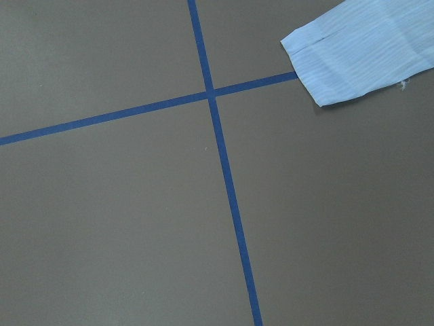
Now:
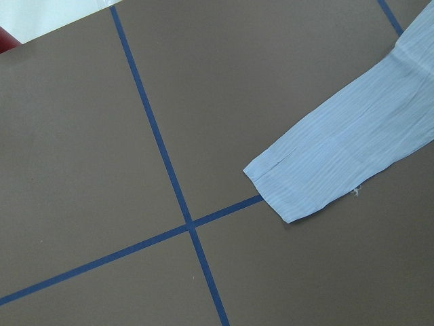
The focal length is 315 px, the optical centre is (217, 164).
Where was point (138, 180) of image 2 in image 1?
[159, 35]
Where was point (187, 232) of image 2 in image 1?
[206, 100]
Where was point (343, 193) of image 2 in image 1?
[389, 83]
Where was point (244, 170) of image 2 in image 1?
[282, 40]
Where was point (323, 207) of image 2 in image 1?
[363, 94]
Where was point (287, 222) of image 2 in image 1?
[320, 105]
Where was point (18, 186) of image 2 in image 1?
[21, 21]
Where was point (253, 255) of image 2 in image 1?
[275, 135]
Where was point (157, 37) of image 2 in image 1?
out of view
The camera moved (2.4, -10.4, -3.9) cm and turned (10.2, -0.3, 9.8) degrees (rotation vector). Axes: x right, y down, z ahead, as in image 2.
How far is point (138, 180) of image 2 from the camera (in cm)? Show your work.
In image 1: (159, 35)
Lens distortion: small
Corrected for the turn = (159, 35) rotated by (-10.2, 0.3, -9.8) degrees = (148, 107)
Shift in y = 107 - 180 = -73 px
Pixels from centre = 107 - 164 = -57 px
Depth = (focal length × move down - pixels from centre × move ahead) / shift = (315 × (-10.4) - (-57) × (-3.9)) / (-73) = (-3276 - 222.3) / (-73) = -3498.3 / (-73) = 47.9 cm
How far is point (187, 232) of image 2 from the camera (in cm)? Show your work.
In image 1: (206, 100)
Lens distortion: small
Corrected for the turn = (206, 100) rotated by (-10.2, 0.3, -9.8) degrees = (202, 159)
Shift in y = 159 - 232 = -73 px
Pixels from centre = 159 - 164 = -5 px
Depth = (focal length × move down - pixels from centre × move ahead) / shift = (315 × (-10.4) - (-5) × (-3.9)) / (-73) = (-3276 - 19.5) / (-73) = -3295.5 / (-73) = 45.1 cm
